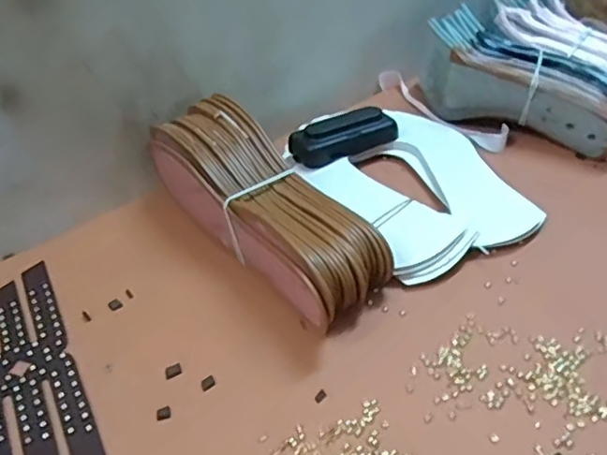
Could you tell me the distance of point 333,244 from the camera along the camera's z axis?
16.61 inches

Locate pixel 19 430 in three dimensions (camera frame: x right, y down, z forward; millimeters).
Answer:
(-179, 128, 375)

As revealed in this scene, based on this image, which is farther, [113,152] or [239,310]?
[113,152]

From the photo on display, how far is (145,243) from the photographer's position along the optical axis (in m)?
0.513

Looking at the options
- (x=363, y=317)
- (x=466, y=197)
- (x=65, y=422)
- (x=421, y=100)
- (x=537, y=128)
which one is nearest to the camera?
(x=65, y=422)

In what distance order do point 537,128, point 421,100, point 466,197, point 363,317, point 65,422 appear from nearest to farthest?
1. point 65,422
2. point 363,317
3. point 466,197
4. point 537,128
5. point 421,100

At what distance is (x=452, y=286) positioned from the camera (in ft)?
1.496

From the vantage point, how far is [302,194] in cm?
46.5

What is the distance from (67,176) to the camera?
1.697ft

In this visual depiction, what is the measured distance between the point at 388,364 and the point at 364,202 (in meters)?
0.165

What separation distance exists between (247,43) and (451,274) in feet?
0.952

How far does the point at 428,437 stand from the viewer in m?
0.361

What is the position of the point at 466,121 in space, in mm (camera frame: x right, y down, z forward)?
(173, -113, 632)

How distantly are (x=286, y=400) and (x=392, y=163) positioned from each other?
28.3 cm

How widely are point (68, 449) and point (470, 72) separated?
0.481m

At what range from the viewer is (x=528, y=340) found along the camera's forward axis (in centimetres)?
41.1

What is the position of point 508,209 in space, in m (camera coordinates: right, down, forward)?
(0.174, -0.015, 0.505)

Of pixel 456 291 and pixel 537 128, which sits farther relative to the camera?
pixel 537 128

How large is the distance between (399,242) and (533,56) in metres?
0.274

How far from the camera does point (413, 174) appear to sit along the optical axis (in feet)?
1.861

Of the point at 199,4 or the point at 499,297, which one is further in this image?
the point at 199,4

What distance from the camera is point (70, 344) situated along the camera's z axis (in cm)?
42.9

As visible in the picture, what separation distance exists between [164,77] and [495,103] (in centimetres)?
32.6
